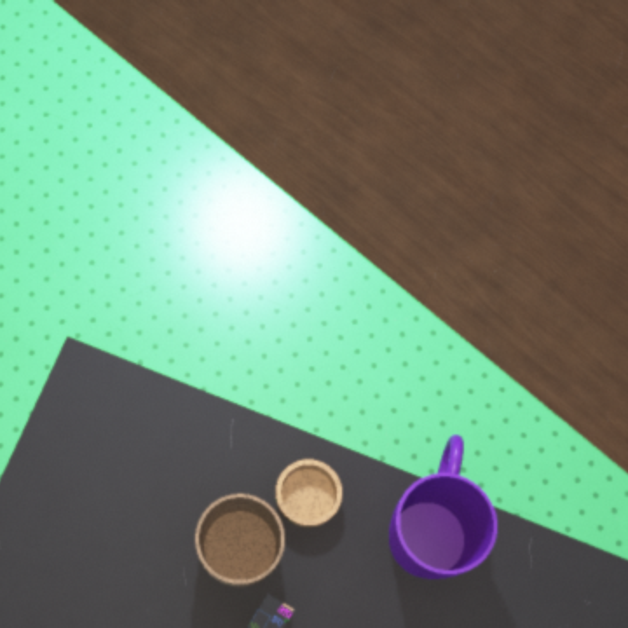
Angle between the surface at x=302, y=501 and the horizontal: 0 deg
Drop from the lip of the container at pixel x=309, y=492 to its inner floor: 1.7 centimetres
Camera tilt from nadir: 18 deg
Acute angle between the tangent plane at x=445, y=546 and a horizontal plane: 0 deg
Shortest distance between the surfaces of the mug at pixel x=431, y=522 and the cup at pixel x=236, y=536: 7.8 centimetres
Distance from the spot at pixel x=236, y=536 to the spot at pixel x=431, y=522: 15.2 centimetres
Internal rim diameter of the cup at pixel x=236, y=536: 6.0 centimetres
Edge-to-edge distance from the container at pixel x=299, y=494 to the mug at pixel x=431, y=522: 4.0 centimetres
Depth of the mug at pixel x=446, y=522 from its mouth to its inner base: 8.9 centimetres
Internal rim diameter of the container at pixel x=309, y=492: 4.3 centimetres
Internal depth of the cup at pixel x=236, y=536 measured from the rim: 5.2 centimetres
